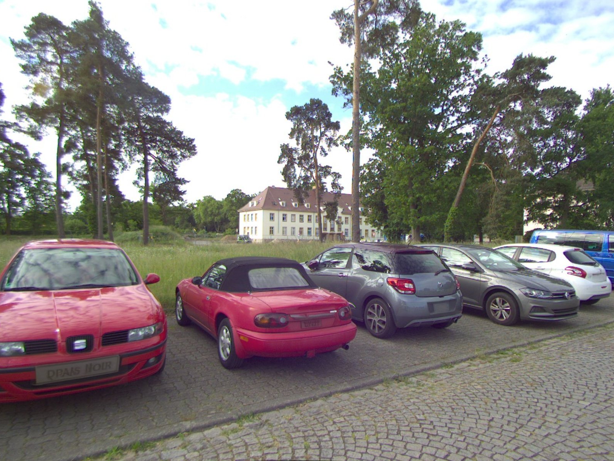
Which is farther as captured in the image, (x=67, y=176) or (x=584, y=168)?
(x=584, y=168)

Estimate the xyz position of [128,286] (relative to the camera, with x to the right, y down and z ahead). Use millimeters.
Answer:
(-2012, 609, 4212)

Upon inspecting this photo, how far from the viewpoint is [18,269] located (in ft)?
17.5

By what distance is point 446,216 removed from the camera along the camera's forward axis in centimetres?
4253

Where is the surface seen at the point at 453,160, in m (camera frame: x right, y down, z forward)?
(18.83, -8.75, 49.28)

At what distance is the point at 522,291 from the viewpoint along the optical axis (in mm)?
6955

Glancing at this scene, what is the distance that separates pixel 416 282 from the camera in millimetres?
5932

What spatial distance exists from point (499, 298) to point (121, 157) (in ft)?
157

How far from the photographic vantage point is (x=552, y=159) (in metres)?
48.6

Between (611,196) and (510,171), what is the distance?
45.9ft

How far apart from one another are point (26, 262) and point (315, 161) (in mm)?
53068

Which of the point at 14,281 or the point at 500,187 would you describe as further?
the point at 500,187

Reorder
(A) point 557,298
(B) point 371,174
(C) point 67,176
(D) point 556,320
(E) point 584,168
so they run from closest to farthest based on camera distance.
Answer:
(A) point 557,298
(D) point 556,320
(C) point 67,176
(E) point 584,168
(B) point 371,174

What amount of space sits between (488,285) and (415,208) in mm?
39797

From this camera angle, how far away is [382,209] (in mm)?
73818

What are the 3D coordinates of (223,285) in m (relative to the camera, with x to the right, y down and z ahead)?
(-1.07, 0.67, 4.78)

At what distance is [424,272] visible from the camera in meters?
6.05

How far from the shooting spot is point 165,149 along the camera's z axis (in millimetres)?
47422

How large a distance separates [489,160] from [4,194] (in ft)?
299

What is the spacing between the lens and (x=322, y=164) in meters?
57.3

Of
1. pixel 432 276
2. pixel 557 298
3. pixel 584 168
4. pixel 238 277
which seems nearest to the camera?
pixel 238 277

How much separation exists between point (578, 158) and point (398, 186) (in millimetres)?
21728
